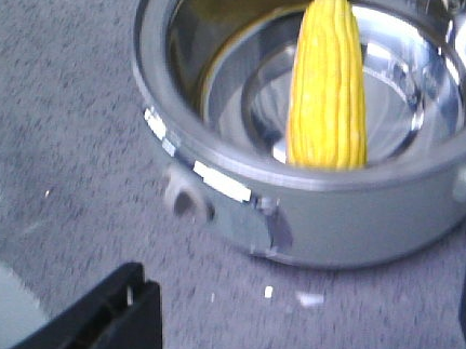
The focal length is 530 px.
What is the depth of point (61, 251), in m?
0.387
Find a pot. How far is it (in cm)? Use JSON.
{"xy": [344, 198], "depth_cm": 26.4}
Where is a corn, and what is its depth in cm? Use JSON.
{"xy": [330, 79], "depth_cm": 33.9}
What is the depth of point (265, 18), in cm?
42.4
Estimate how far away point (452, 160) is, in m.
0.261
